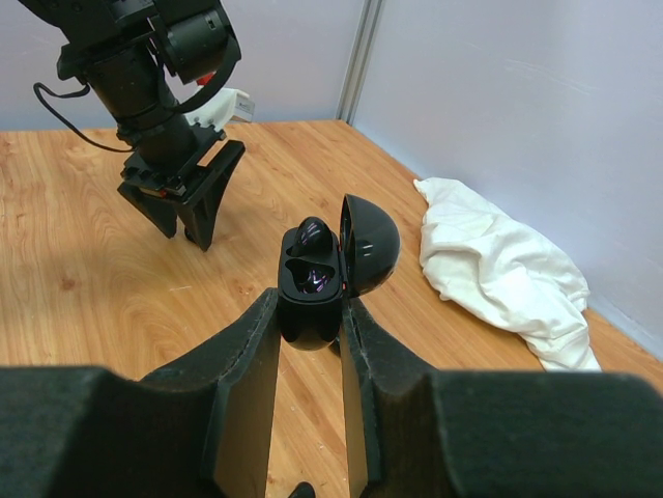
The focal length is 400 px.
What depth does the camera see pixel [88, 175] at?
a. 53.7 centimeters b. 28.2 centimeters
a
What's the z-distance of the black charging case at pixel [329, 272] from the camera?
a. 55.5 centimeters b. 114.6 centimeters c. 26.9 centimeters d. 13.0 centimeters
d
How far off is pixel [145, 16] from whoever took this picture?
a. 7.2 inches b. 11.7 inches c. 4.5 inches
b
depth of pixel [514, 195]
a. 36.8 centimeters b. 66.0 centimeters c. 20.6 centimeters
b
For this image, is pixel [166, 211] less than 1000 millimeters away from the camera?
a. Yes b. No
a
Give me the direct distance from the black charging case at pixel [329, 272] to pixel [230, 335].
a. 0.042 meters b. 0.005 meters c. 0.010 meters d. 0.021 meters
a
